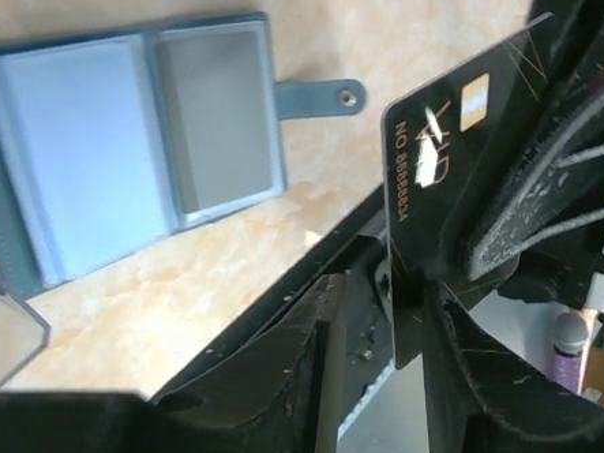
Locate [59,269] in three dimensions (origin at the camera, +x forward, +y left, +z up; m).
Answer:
(0.270, 0.103, -0.018)

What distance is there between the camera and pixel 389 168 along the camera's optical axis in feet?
0.39

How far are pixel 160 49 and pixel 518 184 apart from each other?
194 millimetres

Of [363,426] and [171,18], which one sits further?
[363,426]

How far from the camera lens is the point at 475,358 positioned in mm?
90

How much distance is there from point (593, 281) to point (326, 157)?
203 mm

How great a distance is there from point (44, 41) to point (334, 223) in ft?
0.73

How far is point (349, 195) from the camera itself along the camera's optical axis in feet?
1.39

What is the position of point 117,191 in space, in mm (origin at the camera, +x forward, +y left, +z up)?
(281, 83, 16)

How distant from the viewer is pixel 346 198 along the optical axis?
420 mm

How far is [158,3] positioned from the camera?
0.936ft

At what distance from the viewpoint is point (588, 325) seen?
2.574 ft

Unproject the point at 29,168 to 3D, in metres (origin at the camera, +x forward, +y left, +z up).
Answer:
(0.251, 0.108, 0.023)

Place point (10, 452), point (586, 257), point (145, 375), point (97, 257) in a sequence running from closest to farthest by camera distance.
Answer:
point (10, 452)
point (97, 257)
point (145, 375)
point (586, 257)

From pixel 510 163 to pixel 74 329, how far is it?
0.23 meters

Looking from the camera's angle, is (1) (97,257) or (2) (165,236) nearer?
(1) (97,257)

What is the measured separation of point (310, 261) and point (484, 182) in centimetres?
26.9

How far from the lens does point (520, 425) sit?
61 millimetres

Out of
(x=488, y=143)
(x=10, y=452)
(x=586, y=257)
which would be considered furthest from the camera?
(x=586, y=257)

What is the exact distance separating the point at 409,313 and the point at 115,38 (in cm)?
18.6

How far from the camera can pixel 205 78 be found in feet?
0.97

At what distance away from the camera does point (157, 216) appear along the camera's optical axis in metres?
0.30

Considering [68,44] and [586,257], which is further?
[586,257]
